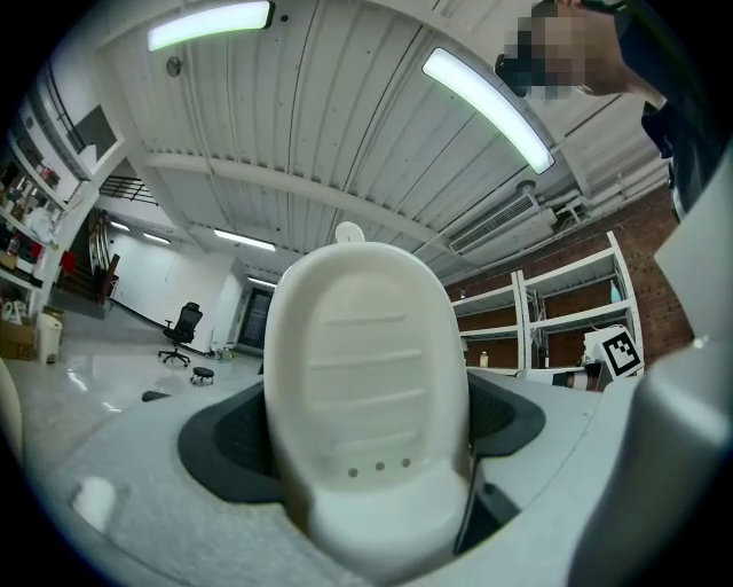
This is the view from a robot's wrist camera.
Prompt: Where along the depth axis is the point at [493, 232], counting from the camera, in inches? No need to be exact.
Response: 68 inches.

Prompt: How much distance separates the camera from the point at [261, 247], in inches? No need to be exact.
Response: 106 inches.

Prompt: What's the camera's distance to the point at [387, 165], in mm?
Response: 1571 millimeters.

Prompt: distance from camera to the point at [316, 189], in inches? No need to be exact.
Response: 73 inches.

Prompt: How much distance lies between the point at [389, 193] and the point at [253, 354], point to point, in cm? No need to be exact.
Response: 561 centimeters.

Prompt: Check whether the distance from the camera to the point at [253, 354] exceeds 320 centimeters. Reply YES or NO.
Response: YES.

